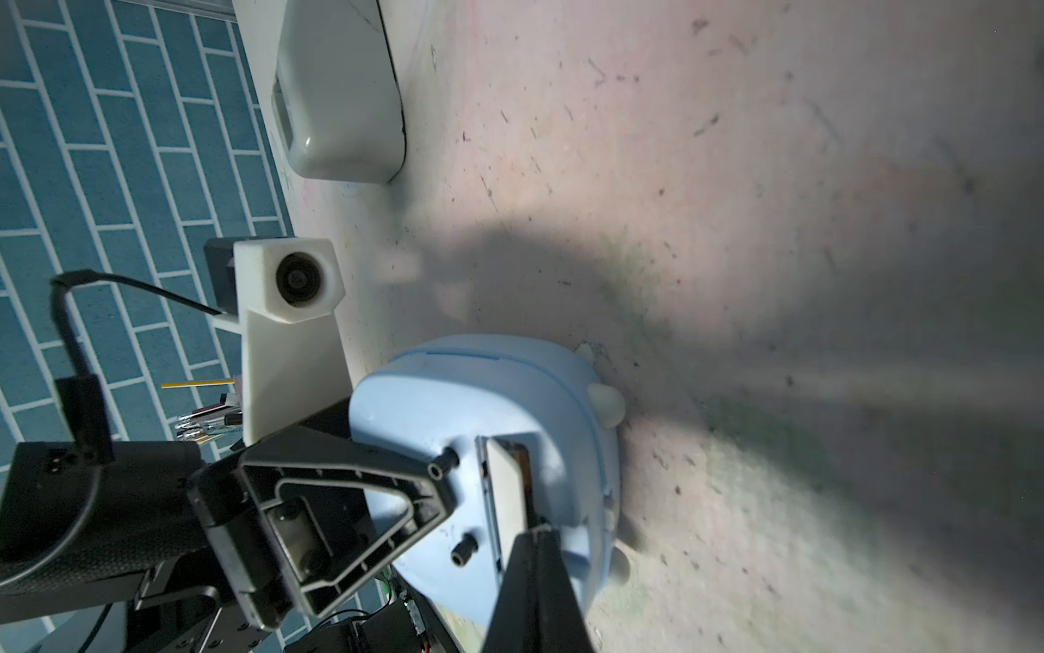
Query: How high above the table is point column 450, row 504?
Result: 51 millimeters
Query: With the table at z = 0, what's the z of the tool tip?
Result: 47 millimeters
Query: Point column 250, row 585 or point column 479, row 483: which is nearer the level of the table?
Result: point column 479, row 483
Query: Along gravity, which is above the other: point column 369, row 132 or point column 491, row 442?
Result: point column 491, row 442
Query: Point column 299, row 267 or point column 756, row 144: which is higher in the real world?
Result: point column 299, row 267
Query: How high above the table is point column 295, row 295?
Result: 69 millimeters
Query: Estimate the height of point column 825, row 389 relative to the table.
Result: 0 millimeters
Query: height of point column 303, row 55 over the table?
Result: 40 millimeters
